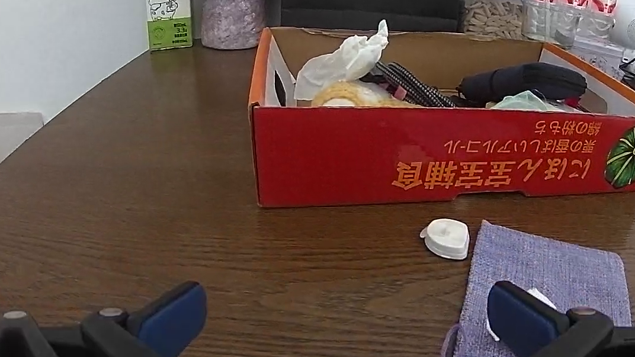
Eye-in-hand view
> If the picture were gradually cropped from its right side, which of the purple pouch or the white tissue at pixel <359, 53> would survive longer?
The white tissue.
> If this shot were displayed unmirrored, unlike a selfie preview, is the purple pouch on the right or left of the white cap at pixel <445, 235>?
Right.
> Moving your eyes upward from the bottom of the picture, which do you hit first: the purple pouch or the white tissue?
The purple pouch.
